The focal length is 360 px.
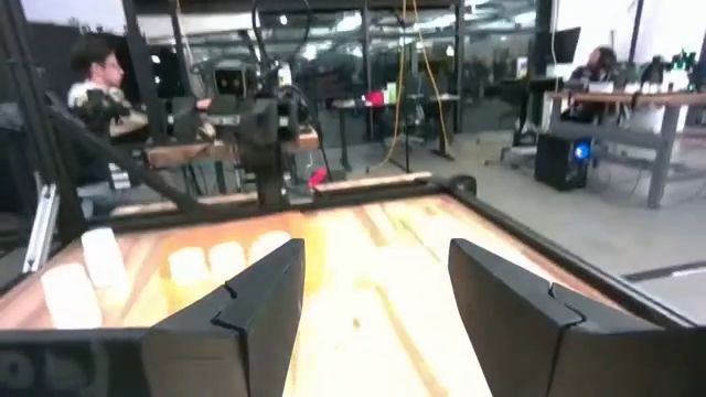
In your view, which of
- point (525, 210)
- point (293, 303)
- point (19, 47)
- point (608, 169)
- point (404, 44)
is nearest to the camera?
point (293, 303)

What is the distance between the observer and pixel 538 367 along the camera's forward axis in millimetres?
66

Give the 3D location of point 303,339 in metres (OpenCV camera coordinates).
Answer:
(-0.047, 0.145, 0.366)

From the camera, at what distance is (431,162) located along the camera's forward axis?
4329mm

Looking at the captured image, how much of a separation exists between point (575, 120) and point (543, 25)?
191.1cm

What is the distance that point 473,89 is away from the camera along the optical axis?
482.2 centimetres

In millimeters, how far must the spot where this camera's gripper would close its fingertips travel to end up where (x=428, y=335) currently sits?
284

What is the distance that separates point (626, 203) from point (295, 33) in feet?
12.68

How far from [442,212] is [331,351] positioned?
0.39 metres

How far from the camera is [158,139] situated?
181.4 centimetres

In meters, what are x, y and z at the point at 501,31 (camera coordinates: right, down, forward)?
(1.977, -2.152, 4.663)

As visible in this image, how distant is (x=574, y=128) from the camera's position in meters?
3.21

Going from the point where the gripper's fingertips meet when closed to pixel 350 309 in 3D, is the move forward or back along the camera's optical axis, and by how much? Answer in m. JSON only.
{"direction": "forward", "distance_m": 0.298}

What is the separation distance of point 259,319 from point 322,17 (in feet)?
15.92

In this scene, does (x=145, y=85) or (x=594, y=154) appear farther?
(x=594, y=154)

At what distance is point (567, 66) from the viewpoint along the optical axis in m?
3.48

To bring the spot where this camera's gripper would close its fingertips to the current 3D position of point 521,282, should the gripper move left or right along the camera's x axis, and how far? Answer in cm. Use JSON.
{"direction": "right", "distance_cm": 2.6}

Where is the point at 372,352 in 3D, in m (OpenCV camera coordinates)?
(0.021, 0.148, 0.341)

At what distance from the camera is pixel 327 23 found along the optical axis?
4399mm

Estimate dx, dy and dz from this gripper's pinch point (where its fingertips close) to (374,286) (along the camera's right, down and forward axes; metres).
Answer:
(0.020, 0.093, 0.340)

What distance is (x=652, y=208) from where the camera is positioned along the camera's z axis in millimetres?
2586

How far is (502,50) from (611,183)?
7.955ft

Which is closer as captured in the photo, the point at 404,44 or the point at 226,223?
the point at 226,223

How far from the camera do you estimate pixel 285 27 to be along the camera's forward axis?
4.39 meters

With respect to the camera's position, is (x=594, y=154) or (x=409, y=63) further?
(x=409, y=63)

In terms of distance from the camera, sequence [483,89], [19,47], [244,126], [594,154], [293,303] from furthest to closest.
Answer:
[483,89] > [594,154] > [19,47] > [244,126] > [293,303]

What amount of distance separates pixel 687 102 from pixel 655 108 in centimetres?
54.9
